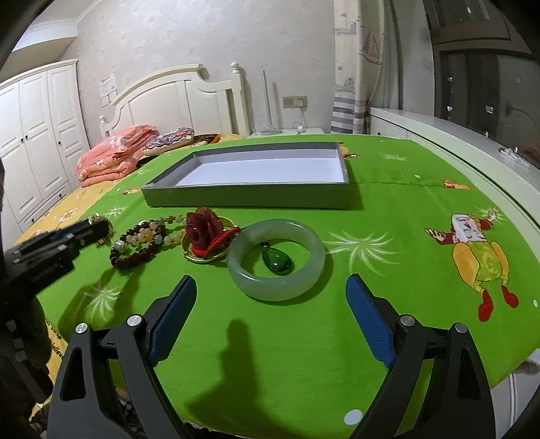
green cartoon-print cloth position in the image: x=388, y=236
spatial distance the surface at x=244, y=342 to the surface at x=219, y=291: 5 centimetres
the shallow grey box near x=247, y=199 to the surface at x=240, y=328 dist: 15 centimetres
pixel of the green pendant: x=278, y=261
